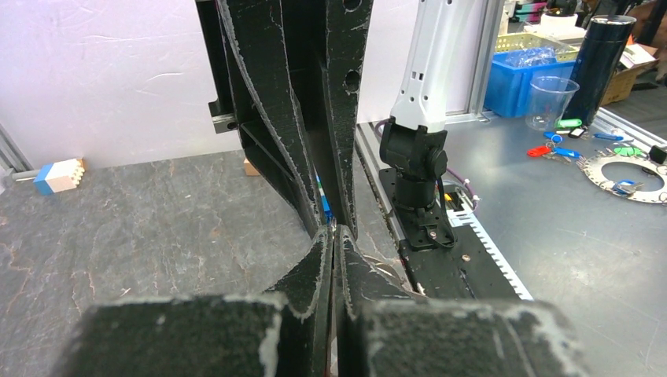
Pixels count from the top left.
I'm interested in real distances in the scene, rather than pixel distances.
The point at (509, 283) and the point at (326, 294) sit about 42 cm from each other.
The point at (326, 294) lies at roughly 8 cm from the camera.
The distance of the point at (193, 92) from the point at (551, 152) is about 72 cm.
Along the camera's viewing axis, the point at (551, 152) is 65 cm out.
